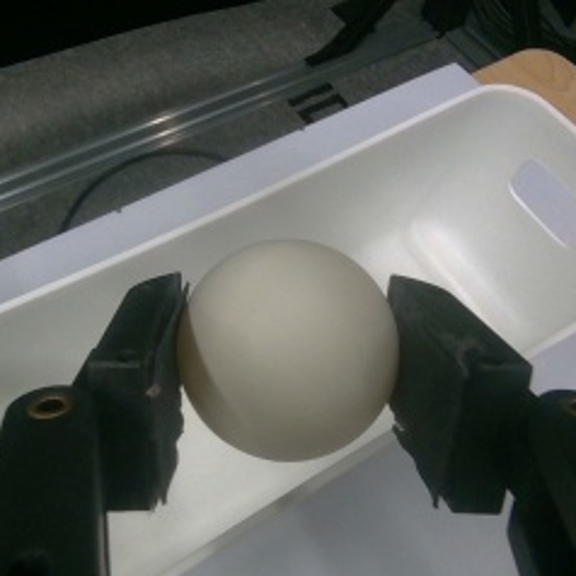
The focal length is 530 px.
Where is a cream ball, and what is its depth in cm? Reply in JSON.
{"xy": [284, 349], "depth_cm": 8.3}
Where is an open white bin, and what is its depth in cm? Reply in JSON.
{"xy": [555, 156], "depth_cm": 20.9}
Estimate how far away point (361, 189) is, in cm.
22.8
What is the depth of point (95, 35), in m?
1.153
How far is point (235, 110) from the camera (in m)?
1.214
